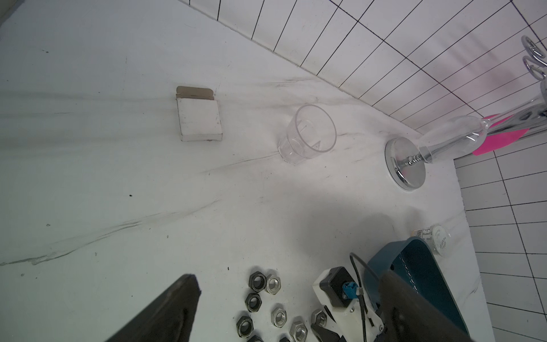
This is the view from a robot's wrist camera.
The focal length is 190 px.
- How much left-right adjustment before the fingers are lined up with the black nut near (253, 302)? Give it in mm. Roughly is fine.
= 40 left
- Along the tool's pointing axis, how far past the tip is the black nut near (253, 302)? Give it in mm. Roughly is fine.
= 111
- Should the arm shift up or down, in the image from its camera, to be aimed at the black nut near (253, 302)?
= down
